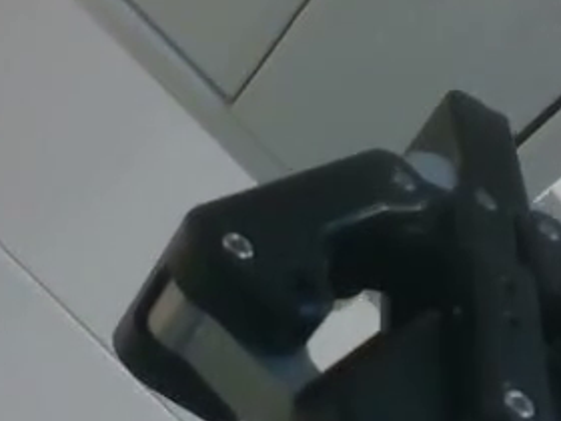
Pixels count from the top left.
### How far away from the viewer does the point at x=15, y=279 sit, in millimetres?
1138

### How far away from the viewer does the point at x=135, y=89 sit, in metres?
1.178

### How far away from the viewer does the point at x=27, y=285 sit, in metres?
1.138

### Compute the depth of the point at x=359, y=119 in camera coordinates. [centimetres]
39.8

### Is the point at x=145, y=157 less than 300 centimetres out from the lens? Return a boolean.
True

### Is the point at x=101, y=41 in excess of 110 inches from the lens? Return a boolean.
False

